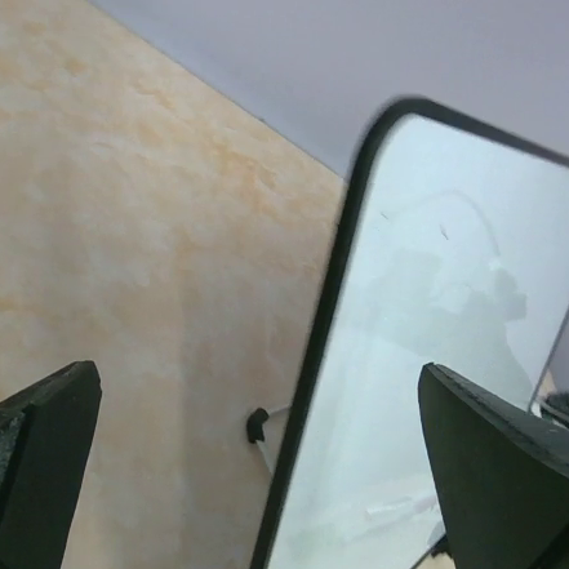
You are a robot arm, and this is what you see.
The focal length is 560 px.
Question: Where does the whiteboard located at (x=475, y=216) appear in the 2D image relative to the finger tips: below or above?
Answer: The whiteboard located at (x=475, y=216) appears above the finger tips in the 2D image.

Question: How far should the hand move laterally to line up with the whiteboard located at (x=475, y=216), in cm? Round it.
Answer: Should be 9 cm right.

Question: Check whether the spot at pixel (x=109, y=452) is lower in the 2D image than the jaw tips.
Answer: Yes.

